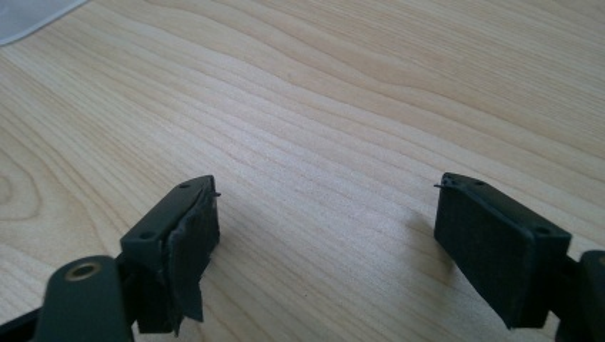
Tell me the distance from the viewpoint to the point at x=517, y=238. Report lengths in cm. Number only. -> 6.3
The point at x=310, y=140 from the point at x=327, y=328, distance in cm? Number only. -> 6.9
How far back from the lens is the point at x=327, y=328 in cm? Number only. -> 9.5
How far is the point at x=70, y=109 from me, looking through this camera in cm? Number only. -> 13.5
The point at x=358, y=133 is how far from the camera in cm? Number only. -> 12.9
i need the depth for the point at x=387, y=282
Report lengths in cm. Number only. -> 10.1
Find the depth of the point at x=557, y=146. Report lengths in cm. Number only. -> 12.6
